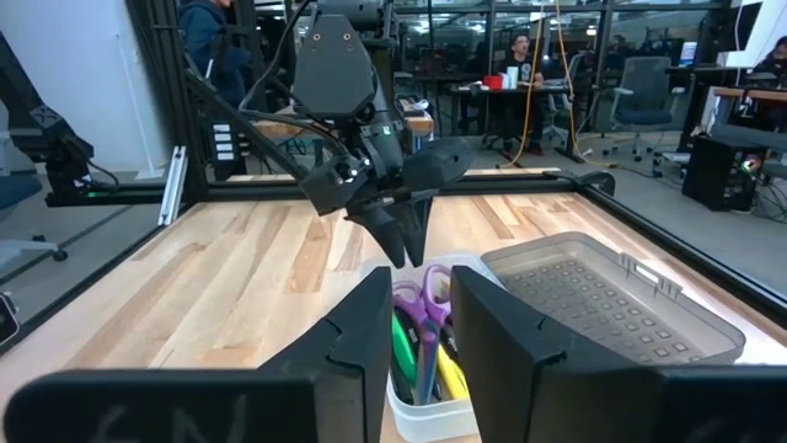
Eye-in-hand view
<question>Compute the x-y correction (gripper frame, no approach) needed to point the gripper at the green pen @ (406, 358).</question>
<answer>left 0.001m, down 0.177m</answer>
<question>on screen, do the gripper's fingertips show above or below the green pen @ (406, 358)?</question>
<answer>above</answer>
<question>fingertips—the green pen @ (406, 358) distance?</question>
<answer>0.258m</answer>
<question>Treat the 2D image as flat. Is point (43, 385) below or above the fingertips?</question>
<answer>below</answer>
